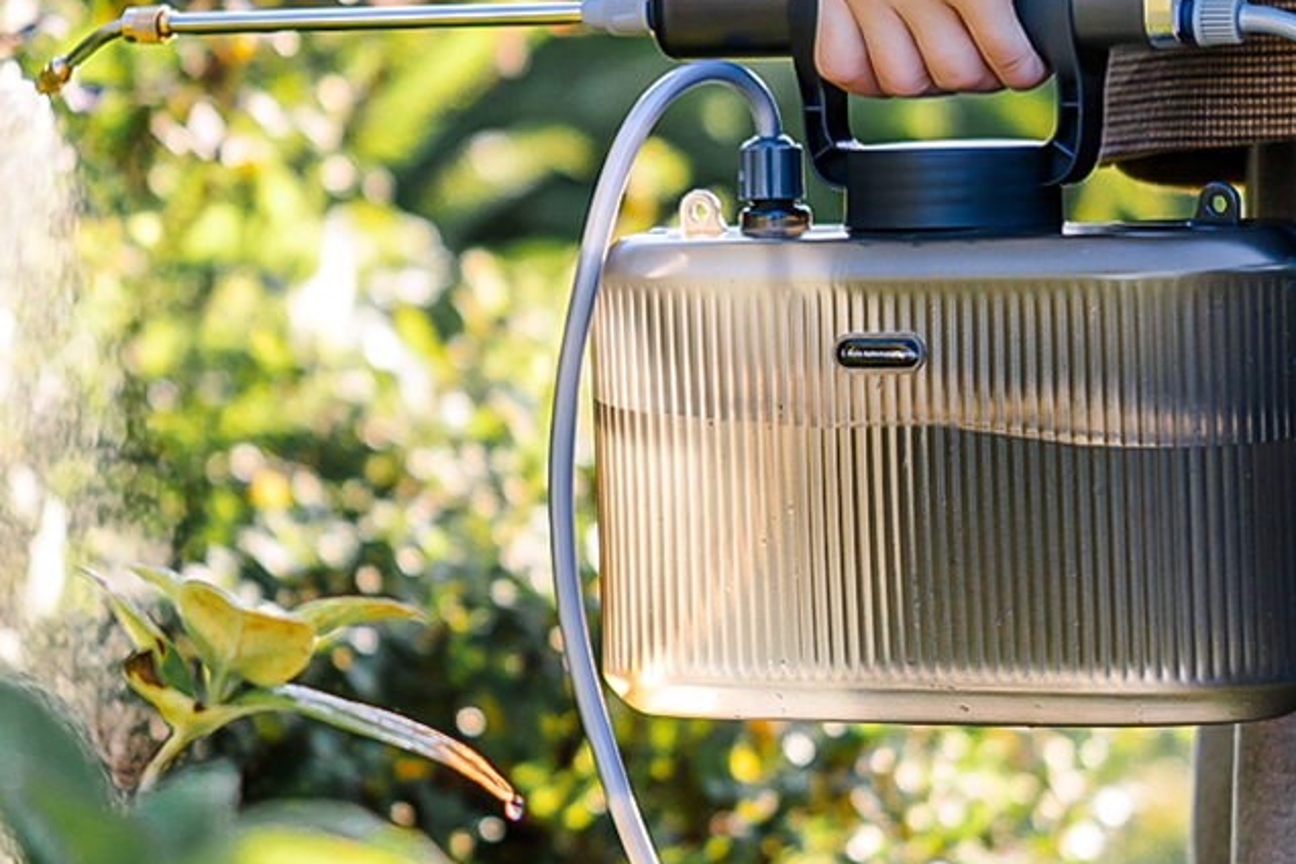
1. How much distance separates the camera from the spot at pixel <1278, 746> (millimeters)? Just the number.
1292
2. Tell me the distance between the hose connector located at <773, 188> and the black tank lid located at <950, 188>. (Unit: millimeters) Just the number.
74
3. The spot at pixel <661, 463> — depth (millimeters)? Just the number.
1160
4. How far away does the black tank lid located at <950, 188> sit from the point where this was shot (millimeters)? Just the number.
1157
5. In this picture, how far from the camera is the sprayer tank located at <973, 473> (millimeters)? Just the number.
1122
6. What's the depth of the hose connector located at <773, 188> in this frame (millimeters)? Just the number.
1196
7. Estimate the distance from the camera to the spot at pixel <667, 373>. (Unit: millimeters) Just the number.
1156
